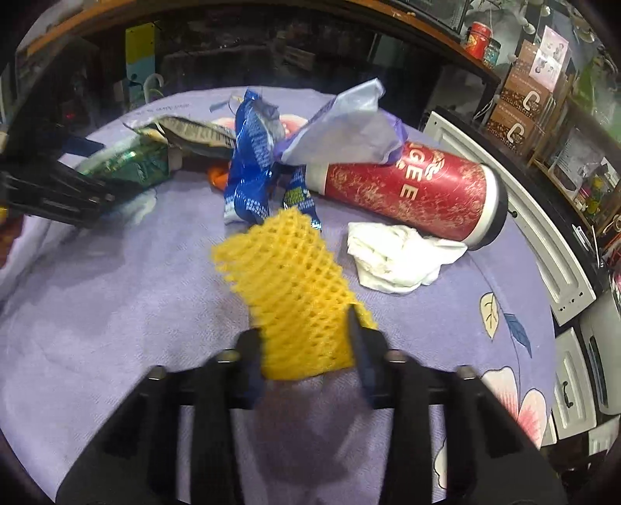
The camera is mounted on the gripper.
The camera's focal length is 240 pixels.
Which is further off, the spot at (285, 46) or the white tissue @ (392, 260)?
=> The spot at (285, 46) is the farther one.
What is the depth value of the spot at (460, 243), in centimetres?
=> Somewhere near 18.3 centimetres.
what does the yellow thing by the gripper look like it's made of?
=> soft plastic or foam netting
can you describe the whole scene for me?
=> a black gripper is reaching over a table with a purple flowered cover, right by a piece of yellow mesh netting. behind it there's a pile of crumpled wrappers, a red cup with a white rim and black end lying on its side, and a crumpled white tissue, with another dark gripper over at the left. white cabinets and cluttered shelves are in the background.
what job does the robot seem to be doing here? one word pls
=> tidying
depth check: the toppled red cup @ (408, 190) beyond the purple flowered table @ (117, 311)? True or false?
=> true
